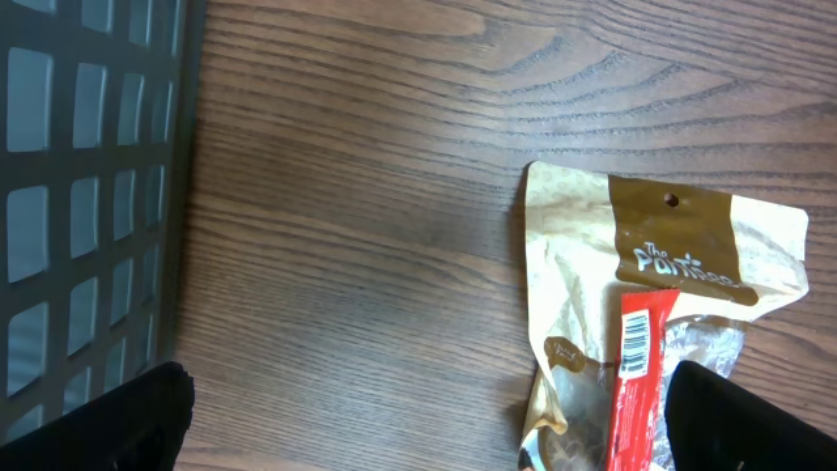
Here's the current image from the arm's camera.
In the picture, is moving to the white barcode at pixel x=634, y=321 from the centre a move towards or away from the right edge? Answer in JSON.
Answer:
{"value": "towards"}
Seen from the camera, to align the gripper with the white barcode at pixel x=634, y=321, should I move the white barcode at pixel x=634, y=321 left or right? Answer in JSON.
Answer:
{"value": "left"}
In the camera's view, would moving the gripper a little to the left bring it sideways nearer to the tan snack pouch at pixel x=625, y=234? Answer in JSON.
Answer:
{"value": "no"}
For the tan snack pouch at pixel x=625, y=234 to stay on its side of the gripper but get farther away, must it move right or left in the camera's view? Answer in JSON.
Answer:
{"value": "right"}
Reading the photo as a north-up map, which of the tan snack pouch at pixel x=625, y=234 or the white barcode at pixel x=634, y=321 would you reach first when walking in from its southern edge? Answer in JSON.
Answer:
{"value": "the white barcode"}
